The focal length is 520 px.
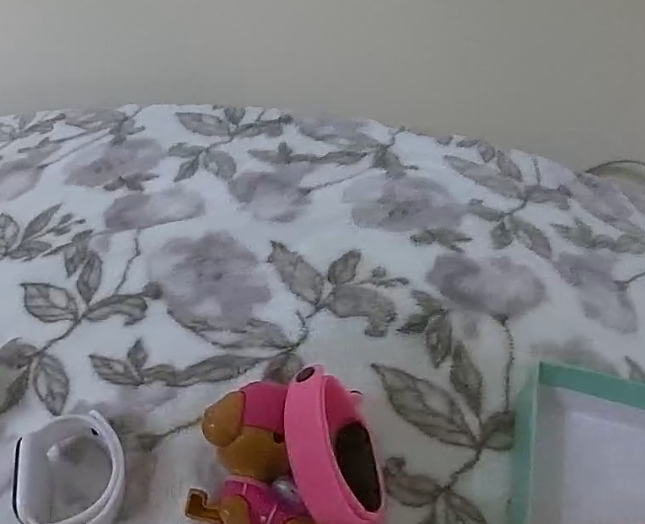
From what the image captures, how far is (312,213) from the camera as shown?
12.60 inches

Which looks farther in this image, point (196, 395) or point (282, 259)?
point (282, 259)

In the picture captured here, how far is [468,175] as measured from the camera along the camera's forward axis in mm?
360

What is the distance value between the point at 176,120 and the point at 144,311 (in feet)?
0.67

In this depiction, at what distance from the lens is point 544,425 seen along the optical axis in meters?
0.22

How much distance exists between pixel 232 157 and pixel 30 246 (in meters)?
0.15

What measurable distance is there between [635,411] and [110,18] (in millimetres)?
478

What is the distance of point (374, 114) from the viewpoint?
1.410ft

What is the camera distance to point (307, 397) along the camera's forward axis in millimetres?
183

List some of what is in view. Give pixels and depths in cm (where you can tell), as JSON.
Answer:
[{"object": "green-rimmed tray", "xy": [525, 480], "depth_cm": 18.2}, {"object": "white watch band", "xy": [70, 480]}, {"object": "pink watch", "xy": [335, 459]}]

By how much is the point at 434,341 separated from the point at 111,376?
16.1cm

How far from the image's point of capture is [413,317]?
0.863ft

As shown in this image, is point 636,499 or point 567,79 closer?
point 636,499

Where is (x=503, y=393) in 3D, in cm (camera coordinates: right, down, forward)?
(9.0, 5.8, 23.7)

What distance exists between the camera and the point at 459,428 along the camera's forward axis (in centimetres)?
22.3

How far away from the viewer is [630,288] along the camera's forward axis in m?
0.30

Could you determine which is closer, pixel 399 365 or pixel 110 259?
pixel 399 365

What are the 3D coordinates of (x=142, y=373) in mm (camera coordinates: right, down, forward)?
(-87, 53, 236)
